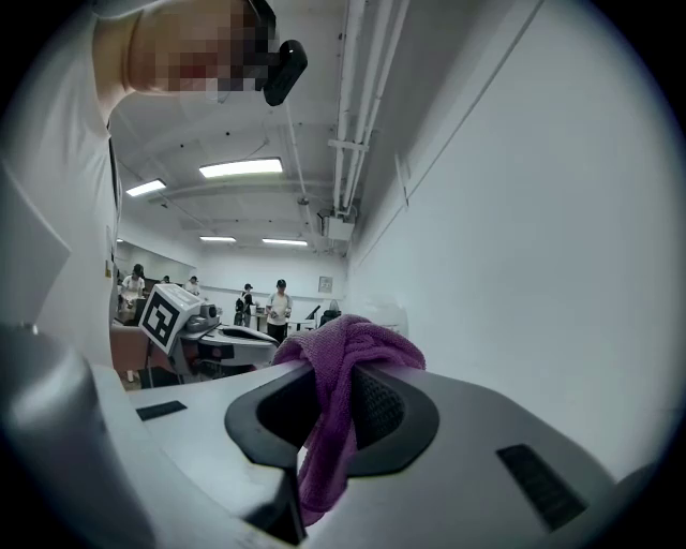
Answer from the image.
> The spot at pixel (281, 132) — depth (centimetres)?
Roughly 184.0 cm.
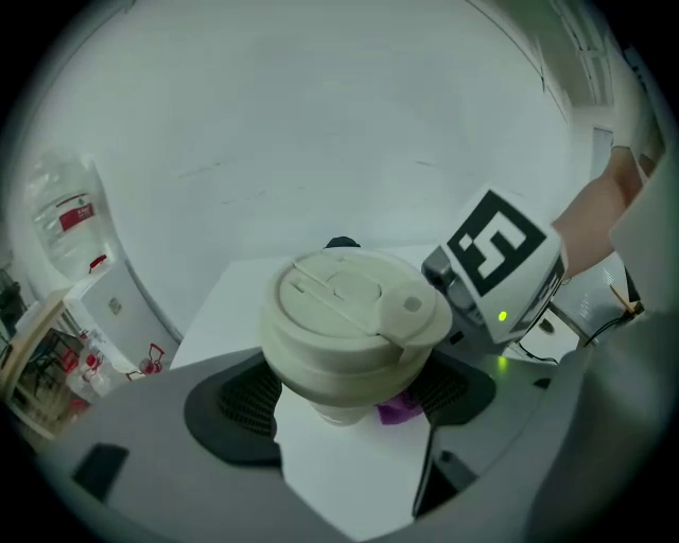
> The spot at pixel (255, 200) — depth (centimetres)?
Roughly 42.8 cm.
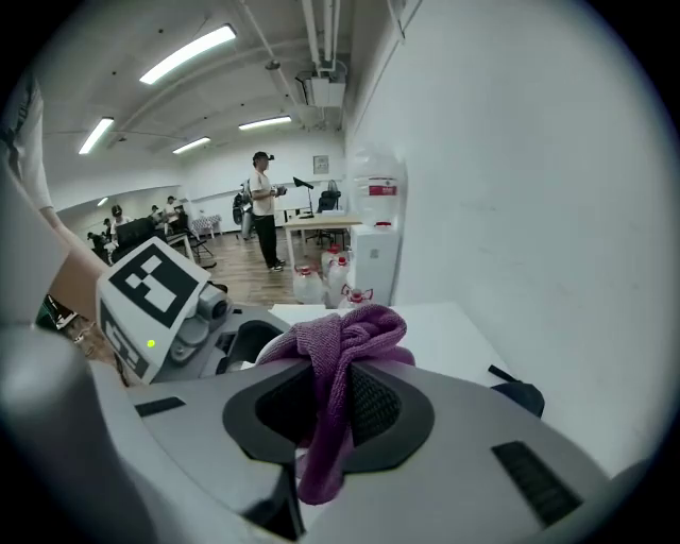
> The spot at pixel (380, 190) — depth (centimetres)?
Roughly 86.1 cm.
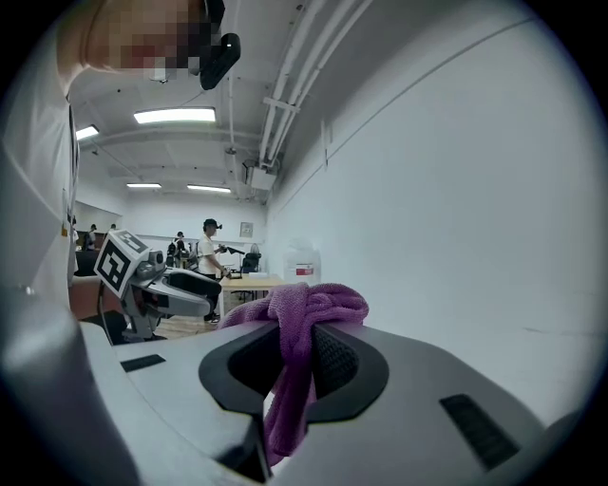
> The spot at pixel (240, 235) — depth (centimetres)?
Roughly 457.2 cm.
